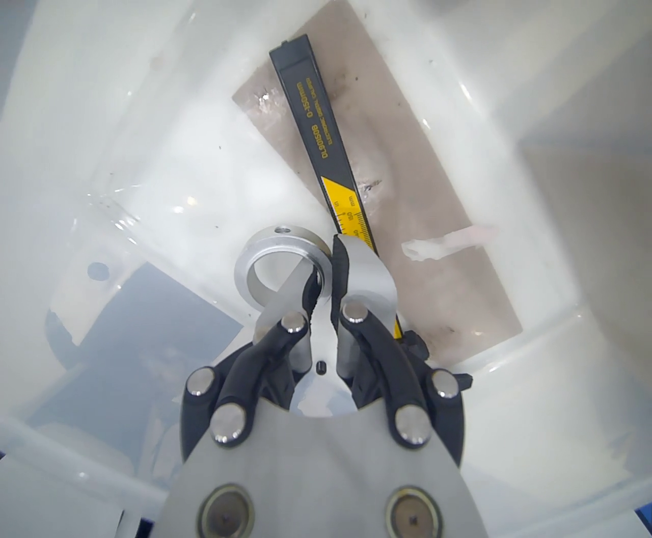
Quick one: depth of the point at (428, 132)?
10.8 cm.
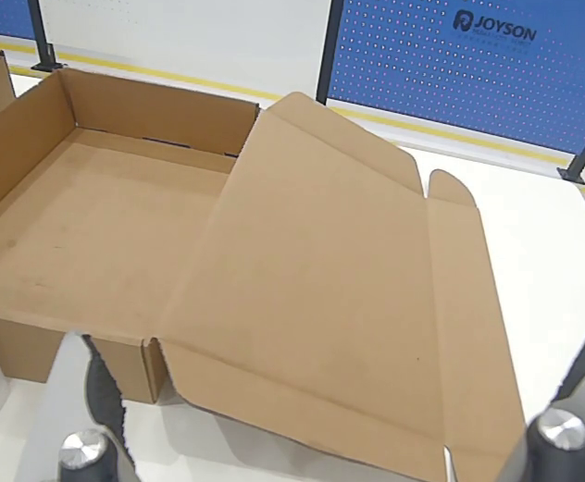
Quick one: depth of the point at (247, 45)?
241.2 cm.
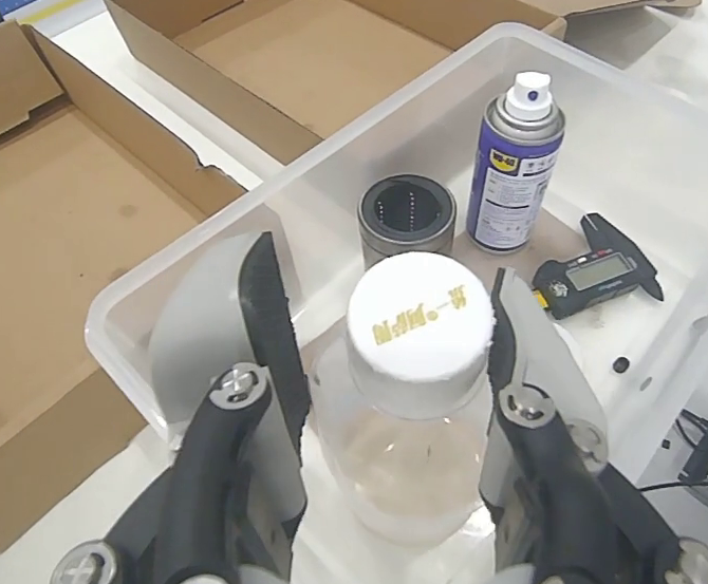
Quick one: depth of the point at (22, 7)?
201.6 cm.
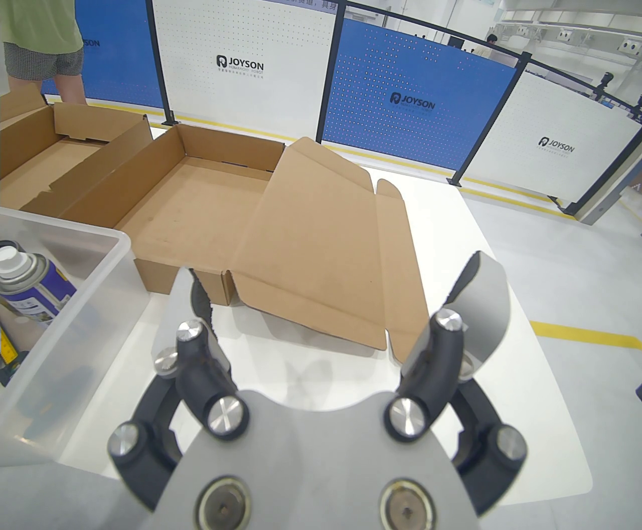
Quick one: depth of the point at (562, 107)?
188.7 cm.
